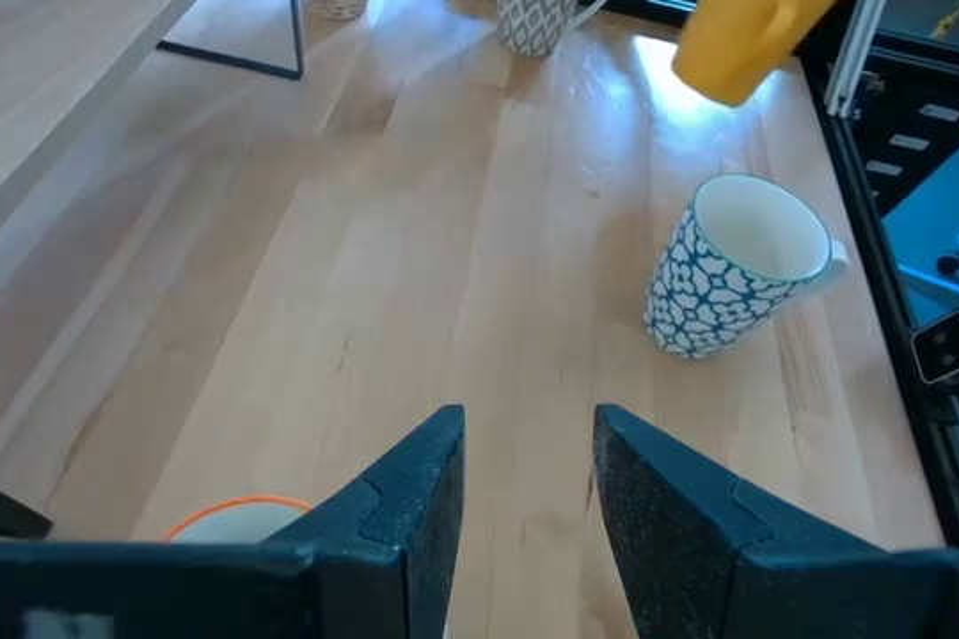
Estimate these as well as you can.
* **the blue-patterned cream mug at column 720, row 300 sideways distance from gripper:** 5in right.
* **the blue-patterned cream mug at column 720, row 300 along-axis offset from fingertips:** 9in.
